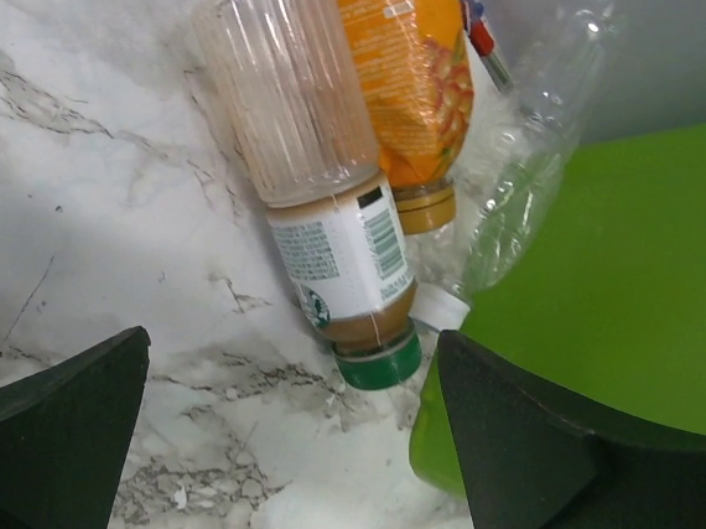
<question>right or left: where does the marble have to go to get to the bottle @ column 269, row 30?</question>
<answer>right</answer>
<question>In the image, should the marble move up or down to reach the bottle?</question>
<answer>up</answer>
